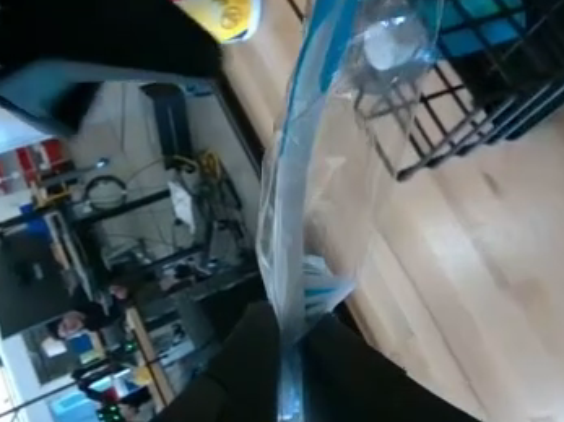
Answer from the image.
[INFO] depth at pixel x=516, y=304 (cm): 38.4
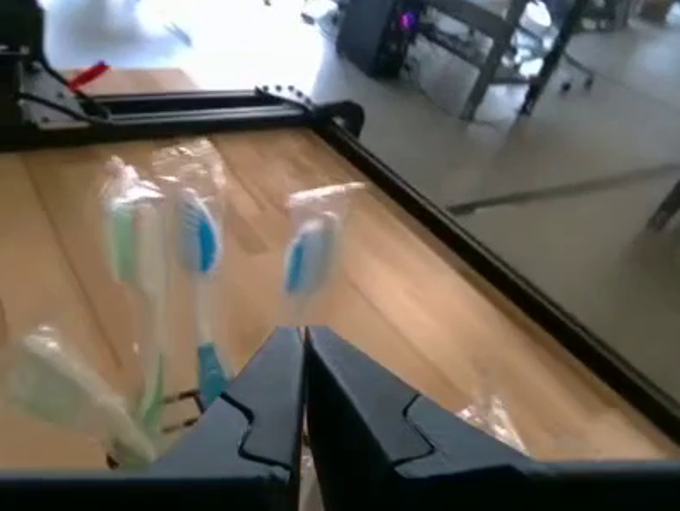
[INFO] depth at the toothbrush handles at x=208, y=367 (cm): 22.3
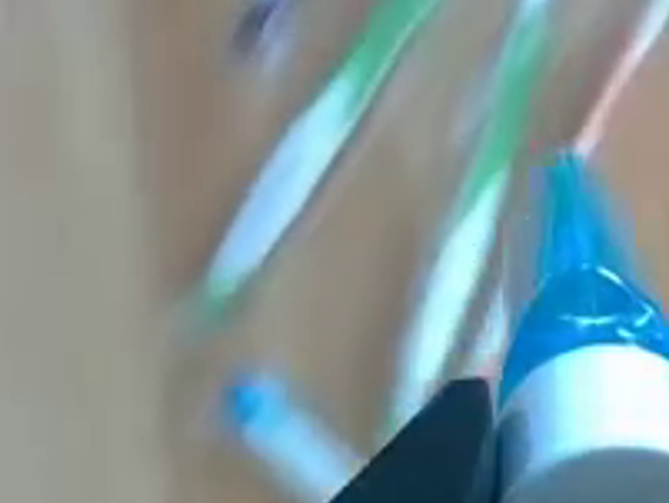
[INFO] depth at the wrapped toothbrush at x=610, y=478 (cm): 8.5
